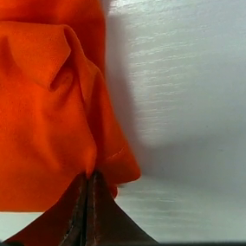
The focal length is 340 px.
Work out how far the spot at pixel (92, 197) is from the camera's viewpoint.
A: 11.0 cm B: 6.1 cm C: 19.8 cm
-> A
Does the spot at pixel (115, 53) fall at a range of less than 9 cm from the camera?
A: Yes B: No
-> B
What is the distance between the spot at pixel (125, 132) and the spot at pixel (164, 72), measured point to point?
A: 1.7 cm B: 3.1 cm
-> B
